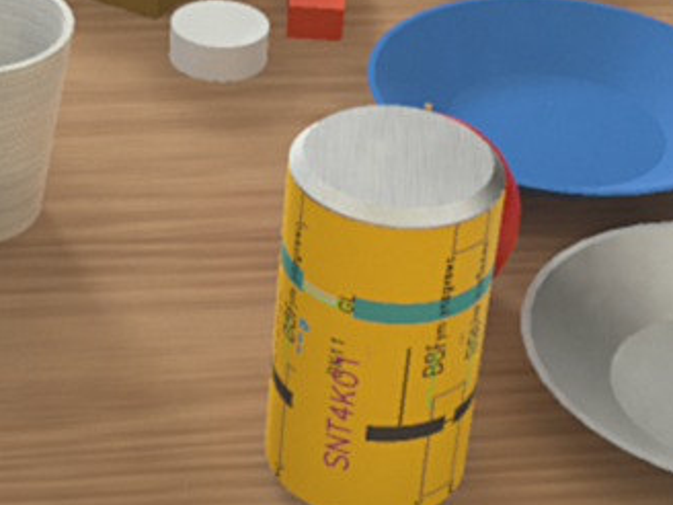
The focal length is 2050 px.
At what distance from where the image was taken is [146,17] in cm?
93.6

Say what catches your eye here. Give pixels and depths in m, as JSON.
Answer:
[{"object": "plate", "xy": [573, 93], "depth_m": 0.902}]

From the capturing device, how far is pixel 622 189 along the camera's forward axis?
83.0cm

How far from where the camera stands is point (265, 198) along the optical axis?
0.821m

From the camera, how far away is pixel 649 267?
2.548ft

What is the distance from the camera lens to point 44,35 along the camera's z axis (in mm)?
780

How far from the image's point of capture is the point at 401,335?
62.2 cm

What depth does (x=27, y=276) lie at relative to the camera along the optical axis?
764 mm
